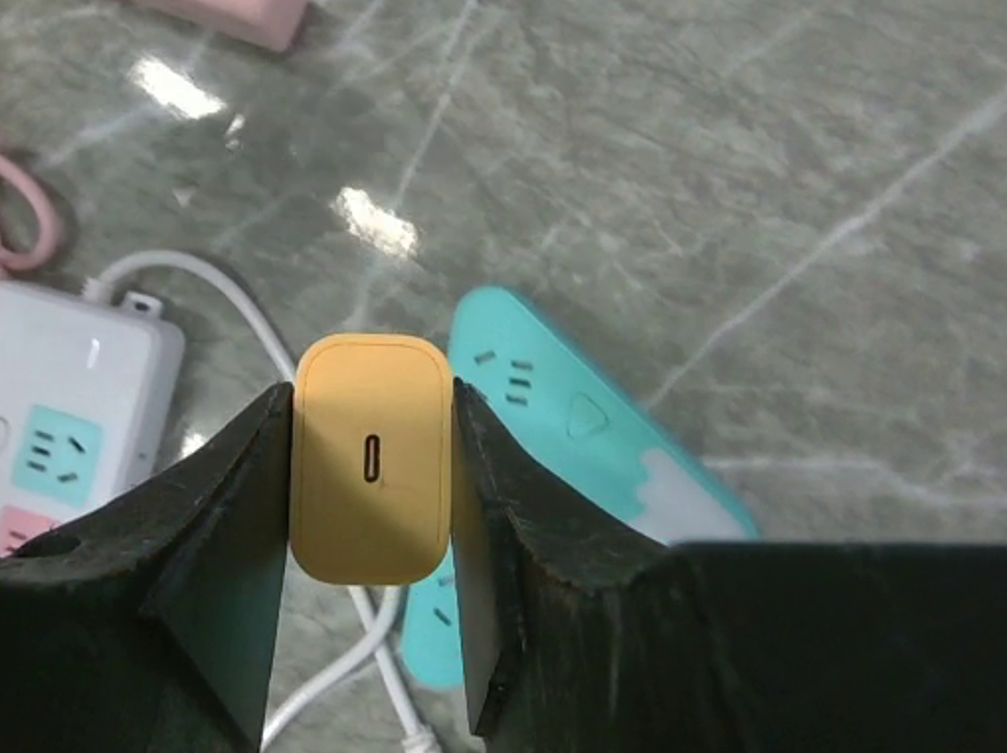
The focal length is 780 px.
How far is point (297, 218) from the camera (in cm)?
33.1
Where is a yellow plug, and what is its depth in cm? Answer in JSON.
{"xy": [372, 439], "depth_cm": 13.2}
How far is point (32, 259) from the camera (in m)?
0.333
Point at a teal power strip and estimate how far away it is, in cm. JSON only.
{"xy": [570, 418], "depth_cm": 27.5}
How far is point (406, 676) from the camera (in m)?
0.318
